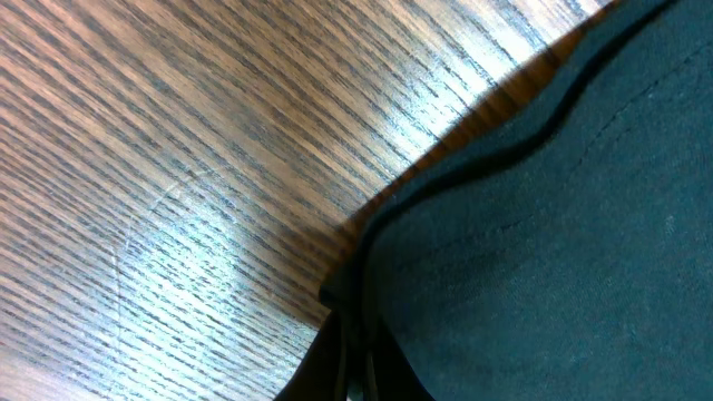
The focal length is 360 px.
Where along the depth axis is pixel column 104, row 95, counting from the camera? 76 mm
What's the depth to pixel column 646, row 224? 89 mm
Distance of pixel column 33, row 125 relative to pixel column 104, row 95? 17 mm
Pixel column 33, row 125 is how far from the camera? 77 mm
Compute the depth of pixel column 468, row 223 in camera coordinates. 87 mm
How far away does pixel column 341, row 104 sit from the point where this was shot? 79 mm
